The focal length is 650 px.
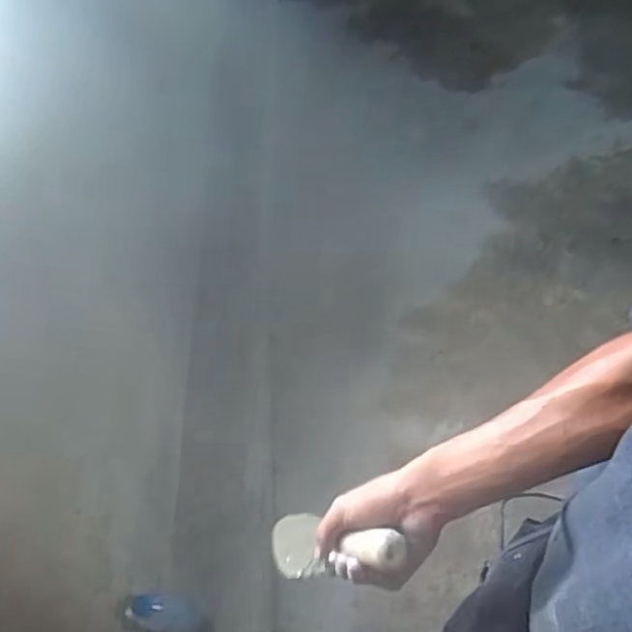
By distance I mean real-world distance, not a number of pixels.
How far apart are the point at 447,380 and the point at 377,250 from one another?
1.394 ft

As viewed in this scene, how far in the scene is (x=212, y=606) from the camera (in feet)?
4.24

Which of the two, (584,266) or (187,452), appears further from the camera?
(584,266)

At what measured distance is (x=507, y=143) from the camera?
2.11 meters

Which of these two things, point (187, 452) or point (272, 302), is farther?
point (272, 302)

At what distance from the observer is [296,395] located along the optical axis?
62.30 inches

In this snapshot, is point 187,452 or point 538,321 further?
point 538,321

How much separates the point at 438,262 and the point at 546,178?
0.50 meters

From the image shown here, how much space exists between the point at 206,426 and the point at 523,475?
1083mm

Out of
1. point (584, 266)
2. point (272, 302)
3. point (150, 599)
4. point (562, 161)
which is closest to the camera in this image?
point (150, 599)

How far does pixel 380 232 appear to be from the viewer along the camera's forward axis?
1.88 metres

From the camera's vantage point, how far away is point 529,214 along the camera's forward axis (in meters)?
1.97

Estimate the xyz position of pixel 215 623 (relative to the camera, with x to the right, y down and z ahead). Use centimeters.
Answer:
(-19.7, 60.8, 128.0)

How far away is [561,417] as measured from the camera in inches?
18.73

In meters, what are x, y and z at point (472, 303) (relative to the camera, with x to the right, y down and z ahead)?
(0.432, -0.033, 1.795)

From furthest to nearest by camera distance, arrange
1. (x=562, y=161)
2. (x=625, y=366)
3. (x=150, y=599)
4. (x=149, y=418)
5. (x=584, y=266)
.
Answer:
1. (x=562, y=161)
2. (x=584, y=266)
3. (x=149, y=418)
4. (x=150, y=599)
5. (x=625, y=366)

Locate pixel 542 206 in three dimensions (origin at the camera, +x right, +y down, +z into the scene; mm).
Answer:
(690, -334, 1975)

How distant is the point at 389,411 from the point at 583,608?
1243mm

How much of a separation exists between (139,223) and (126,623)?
0.95 meters

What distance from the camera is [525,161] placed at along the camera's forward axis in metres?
2.07

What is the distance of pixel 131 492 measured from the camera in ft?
4.38

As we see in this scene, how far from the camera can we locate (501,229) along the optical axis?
1.94m

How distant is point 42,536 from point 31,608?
3.59 inches
